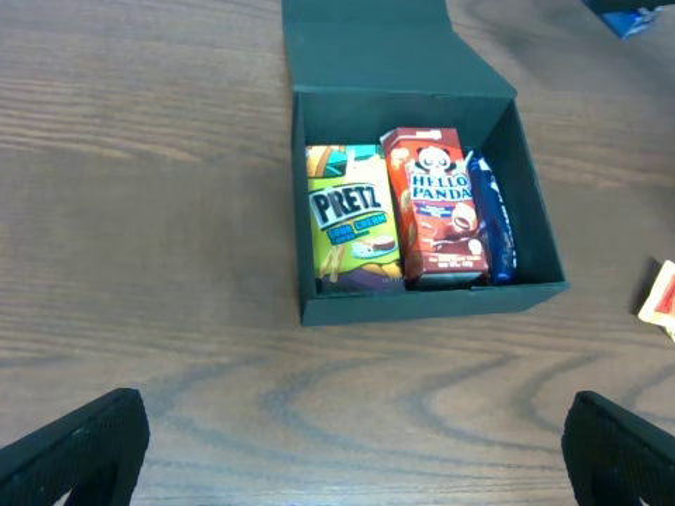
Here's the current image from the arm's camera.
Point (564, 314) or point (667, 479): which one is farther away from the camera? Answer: point (564, 314)
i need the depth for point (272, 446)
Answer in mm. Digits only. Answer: 347
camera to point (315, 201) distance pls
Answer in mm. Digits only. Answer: 393
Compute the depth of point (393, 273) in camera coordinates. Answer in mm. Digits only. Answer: 373
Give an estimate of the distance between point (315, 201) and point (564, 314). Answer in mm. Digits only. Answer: 252
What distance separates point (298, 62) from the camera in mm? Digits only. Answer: 411
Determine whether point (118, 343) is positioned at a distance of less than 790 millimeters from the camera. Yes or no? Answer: Yes.
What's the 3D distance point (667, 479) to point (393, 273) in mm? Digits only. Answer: 309
